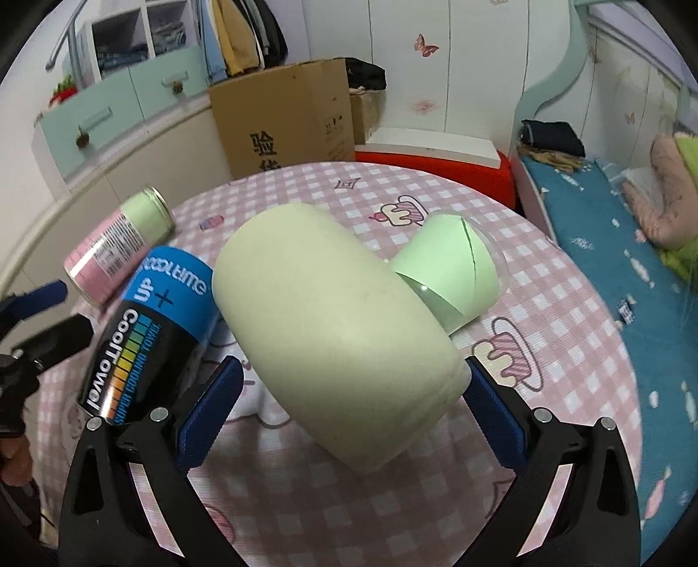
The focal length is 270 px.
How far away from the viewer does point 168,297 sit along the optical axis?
0.399 feet

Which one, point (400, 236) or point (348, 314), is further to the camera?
point (400, 236)

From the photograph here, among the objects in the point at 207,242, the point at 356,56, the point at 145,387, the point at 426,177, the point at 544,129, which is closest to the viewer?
the point at 145,387

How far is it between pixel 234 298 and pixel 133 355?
6.5cm

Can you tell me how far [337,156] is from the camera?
0.945m

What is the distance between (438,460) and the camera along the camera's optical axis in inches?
4.20

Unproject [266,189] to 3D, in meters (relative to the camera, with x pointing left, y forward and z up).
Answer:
(0.098, 0.298, 0.112)

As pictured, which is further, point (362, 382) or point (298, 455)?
point (298, 455)

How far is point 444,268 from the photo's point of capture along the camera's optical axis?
117 millimetres

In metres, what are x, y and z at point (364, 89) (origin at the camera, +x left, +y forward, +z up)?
(-0.071, 1.007, 0.895)

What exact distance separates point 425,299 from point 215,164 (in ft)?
3.658

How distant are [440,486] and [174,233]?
340 millimetres

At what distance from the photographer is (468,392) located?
97 millimetres

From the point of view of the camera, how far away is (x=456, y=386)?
81 millimetres

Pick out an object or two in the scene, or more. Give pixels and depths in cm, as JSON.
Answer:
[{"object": "pink checked table", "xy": [545, 305], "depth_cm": 15.5}, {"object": "pale yellow-green cup", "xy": [336, 336], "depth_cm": 8.0}, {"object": "light green cup", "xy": [449, 271], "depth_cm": 11.7}]

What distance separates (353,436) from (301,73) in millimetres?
877

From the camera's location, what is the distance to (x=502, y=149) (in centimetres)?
118.1

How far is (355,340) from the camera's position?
79 millimetres
